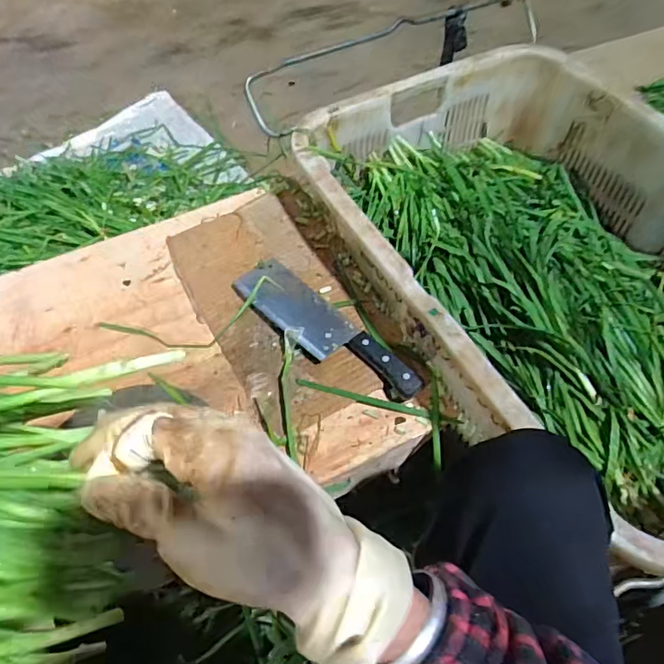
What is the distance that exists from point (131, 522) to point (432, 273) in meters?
0.516

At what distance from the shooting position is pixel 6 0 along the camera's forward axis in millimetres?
1587

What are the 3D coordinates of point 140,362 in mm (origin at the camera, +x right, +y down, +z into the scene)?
(-97, 16, 254)

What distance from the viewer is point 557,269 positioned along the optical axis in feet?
2.101

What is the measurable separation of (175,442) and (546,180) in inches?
28.60

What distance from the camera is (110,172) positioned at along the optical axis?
1089 mm

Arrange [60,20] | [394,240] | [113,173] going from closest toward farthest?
[394,240]
[113,173]
[60,20]

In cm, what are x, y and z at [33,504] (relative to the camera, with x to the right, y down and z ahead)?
(-12.6, 7.3, 21.3)

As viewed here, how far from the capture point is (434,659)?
0.215m

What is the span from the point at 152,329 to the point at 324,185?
0.909 feet

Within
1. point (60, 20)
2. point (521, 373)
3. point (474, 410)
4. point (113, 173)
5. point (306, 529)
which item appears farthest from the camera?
point (60, 20)

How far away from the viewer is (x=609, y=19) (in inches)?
53.08

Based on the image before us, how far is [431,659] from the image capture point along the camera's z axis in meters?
0.216

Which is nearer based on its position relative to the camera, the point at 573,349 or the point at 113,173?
the point at 573,349

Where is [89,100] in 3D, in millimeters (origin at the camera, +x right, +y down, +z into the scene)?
(-624, -595, 1293)

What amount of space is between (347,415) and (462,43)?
0.591 m

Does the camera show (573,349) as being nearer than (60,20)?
Yes

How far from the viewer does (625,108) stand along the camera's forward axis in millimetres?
689

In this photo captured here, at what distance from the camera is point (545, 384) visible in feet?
1.954

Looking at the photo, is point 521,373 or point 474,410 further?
point 521,373

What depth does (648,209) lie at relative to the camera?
28.64 inches

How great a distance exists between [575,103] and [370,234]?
425 millimetres

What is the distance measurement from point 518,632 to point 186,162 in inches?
44.23
